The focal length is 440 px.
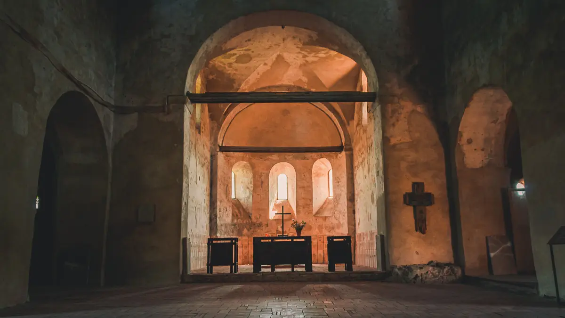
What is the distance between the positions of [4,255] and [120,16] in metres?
5.90

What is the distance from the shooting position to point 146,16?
31.5 feet

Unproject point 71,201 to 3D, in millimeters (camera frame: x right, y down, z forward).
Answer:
(-4119, 836, 8555)

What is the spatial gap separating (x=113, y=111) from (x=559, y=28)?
7.95m

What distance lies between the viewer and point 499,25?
7125mm

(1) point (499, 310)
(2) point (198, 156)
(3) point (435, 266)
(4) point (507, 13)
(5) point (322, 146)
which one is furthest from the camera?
(5) point (322, 146)

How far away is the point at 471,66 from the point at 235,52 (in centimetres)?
666

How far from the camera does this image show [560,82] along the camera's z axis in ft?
18.6

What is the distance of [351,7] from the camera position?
9641 millimetres

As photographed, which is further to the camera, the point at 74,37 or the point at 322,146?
the point at 322,146

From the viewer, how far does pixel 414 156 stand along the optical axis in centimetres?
903

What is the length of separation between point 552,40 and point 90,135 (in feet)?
26.2

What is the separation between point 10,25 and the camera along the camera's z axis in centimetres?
577

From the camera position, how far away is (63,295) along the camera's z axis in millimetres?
6824

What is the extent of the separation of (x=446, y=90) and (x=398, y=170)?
6.68 ft

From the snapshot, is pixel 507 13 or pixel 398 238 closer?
pixel 507 13

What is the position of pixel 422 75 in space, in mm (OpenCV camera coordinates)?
(2992, -1786, 9398)

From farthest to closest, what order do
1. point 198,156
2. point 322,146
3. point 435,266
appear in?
point 322,146 > point 198,156 > point 435,266

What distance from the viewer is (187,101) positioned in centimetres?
934

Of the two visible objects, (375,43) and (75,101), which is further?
(375,43)

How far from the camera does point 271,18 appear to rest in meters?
9.91

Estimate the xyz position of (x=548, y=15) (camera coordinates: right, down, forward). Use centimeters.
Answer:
(357, -192, 588)

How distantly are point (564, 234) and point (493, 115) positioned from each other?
3.71m
